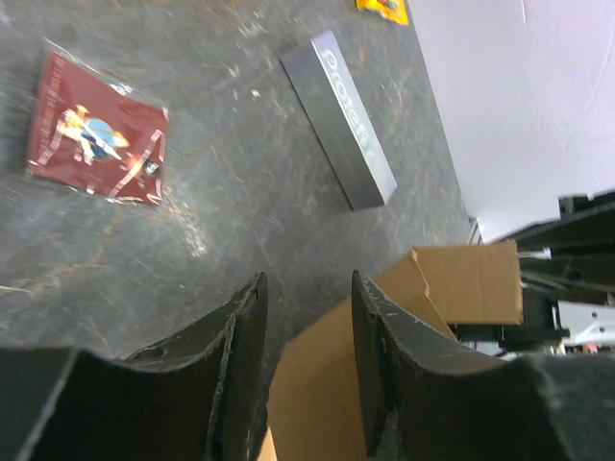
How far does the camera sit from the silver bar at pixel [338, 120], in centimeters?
34.7 centimeters
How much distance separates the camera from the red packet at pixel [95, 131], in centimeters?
19.1 centimeters
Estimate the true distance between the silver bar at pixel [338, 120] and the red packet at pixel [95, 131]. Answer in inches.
8.4 inches
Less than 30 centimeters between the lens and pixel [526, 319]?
no
